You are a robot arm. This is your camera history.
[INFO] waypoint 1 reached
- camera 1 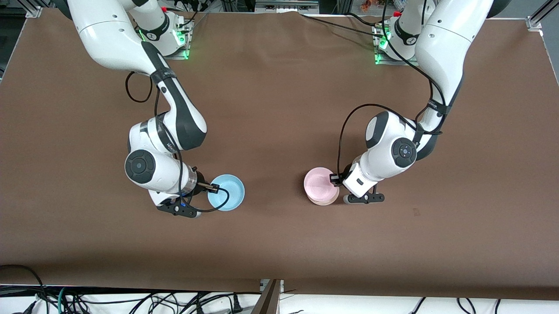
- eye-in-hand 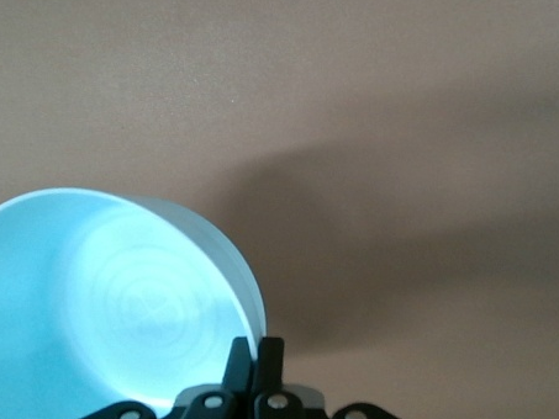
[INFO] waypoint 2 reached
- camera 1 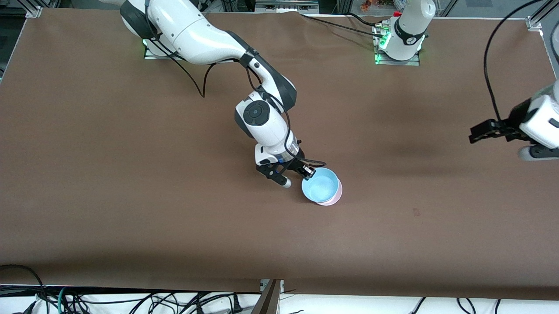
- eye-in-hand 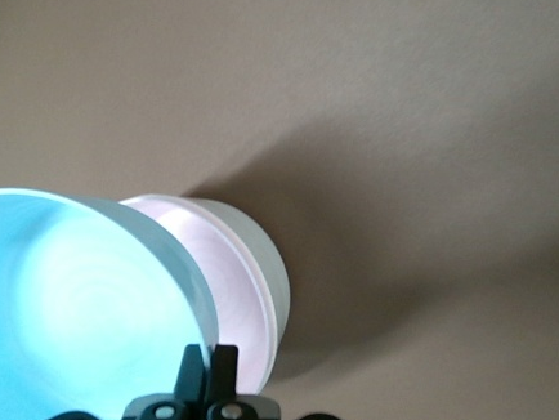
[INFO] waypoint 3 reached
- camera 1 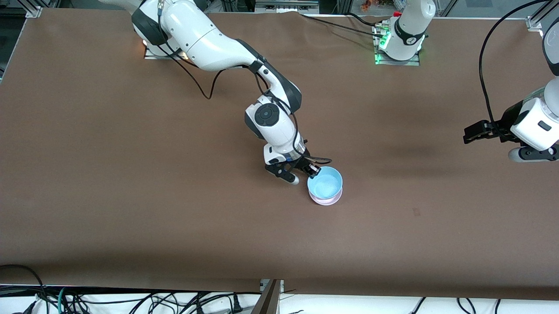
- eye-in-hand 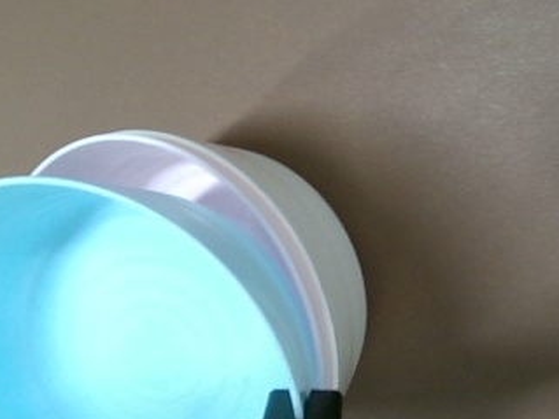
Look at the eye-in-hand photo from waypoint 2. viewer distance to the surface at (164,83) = 11.0 inches
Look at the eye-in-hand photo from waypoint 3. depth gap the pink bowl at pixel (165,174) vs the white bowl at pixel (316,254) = 1.8 inches
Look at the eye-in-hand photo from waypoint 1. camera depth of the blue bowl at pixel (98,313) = 8.0 inches
